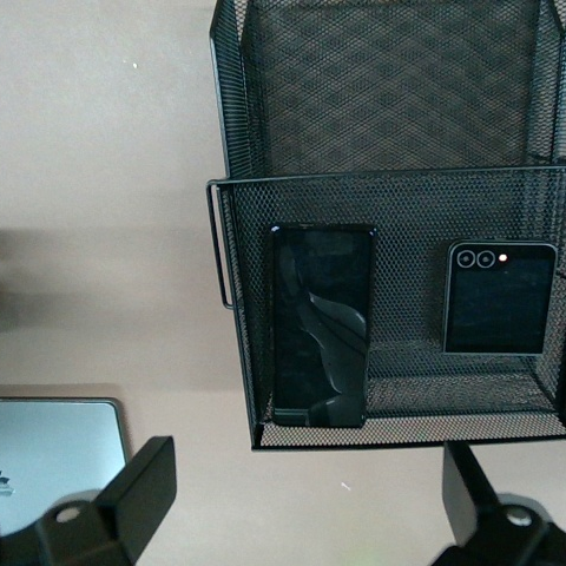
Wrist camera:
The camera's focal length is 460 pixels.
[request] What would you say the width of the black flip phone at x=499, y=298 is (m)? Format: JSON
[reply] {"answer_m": 0.07}
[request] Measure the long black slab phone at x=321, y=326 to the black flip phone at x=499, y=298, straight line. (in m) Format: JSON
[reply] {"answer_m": 0.12}
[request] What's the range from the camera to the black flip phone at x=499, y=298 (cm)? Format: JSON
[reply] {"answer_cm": 31}
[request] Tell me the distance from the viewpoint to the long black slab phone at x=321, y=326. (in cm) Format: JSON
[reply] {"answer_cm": 32}
